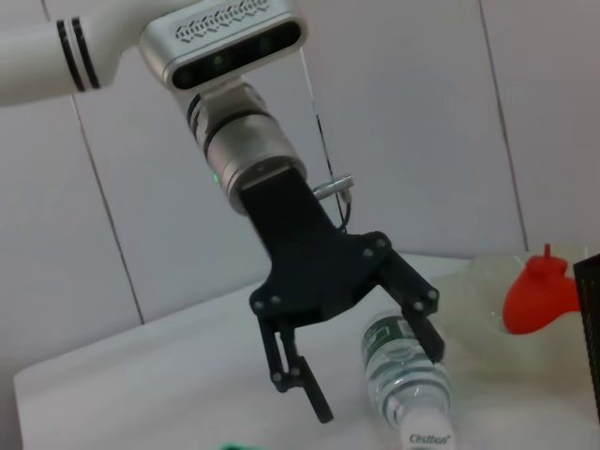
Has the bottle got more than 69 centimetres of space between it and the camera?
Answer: No.
